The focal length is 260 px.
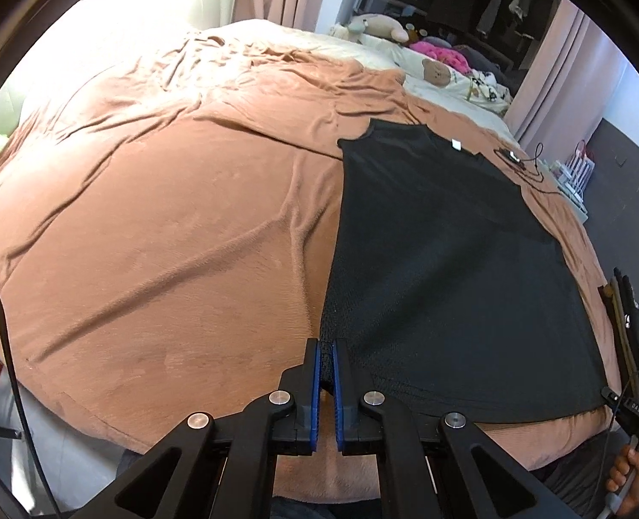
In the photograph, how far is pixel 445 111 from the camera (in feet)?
2.340

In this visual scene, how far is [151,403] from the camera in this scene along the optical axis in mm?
111

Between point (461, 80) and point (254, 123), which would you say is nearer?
point (254, 123)

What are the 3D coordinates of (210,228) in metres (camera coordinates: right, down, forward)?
(-0.092, -0.027, 0.208)

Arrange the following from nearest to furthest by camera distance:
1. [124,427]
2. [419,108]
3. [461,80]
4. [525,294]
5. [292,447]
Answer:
[292,447], [124,427], [525,294], [419,108], [461,80]

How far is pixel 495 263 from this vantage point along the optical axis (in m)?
0.265

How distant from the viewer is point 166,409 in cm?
11.2

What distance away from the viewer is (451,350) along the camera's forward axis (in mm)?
178

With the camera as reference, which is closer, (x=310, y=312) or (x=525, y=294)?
(x=310, y=312)

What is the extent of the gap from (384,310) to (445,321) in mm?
59

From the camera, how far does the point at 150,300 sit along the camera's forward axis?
153 mm

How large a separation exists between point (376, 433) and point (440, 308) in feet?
0.532

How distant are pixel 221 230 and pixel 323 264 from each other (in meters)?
0.091

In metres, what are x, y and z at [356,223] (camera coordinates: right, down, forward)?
(0.035, -0.034, 0.244)

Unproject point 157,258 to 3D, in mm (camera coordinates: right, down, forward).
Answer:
(-125, -3, 175)

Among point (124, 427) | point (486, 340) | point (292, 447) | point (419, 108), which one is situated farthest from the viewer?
point (419, 108)

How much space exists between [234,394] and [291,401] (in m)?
0.078

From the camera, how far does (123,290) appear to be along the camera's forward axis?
0.150m

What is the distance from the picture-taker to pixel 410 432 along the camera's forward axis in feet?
0.186

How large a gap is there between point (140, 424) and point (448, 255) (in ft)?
0.956

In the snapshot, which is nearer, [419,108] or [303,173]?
[303,173]

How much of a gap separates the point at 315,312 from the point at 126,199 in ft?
0.711

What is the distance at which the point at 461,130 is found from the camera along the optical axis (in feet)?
1.998
